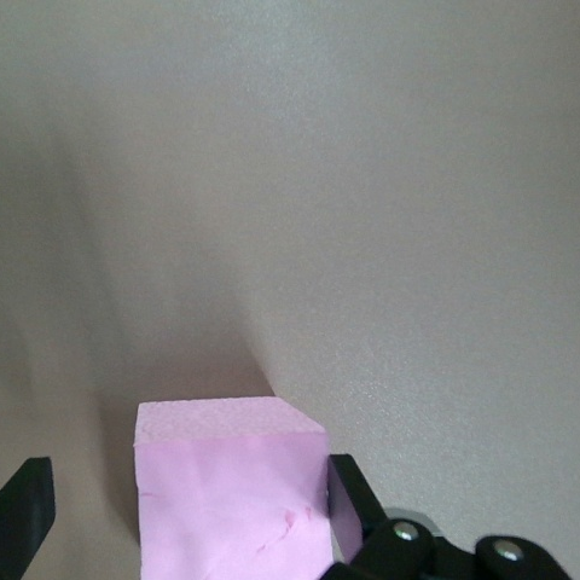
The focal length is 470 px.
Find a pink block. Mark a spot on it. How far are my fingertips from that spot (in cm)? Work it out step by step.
Where the fingertips would meet: at (192, 462), depth ≈ 16.4 cm
Pink block: at (232, 470), depth ≈ 14.2 cm
Forward = object depth - fingertip depth = 14.2 - 16.4 = -2.2 cm
Right of the fingertips ≈ 1.4 cm
Down from the fingertips ≈ -0.5 cm
Distance = √(forward² + right² + down²) = √((-2.2)² + 1.4² + (-0.5)²) = 2.7 cm
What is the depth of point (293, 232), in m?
0.207
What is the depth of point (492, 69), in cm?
21.1
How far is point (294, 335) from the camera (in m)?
0.206
